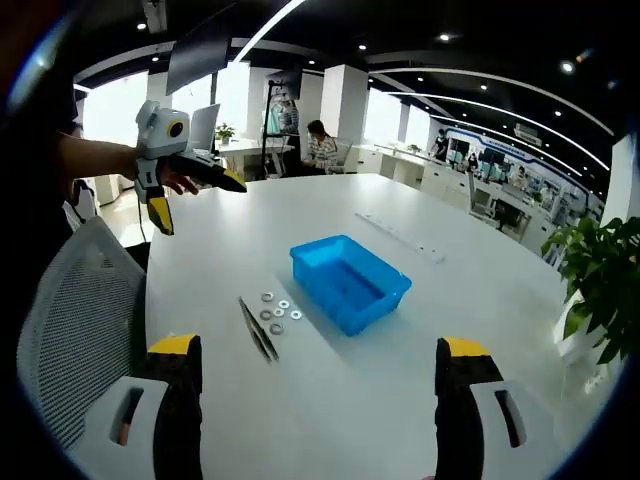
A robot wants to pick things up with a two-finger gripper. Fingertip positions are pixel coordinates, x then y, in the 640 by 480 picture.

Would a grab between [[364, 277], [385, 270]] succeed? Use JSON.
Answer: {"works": true}

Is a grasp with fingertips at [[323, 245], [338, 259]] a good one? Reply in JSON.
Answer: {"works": true}

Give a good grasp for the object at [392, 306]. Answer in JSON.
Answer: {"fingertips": [[371, 303], [393, 321]]}

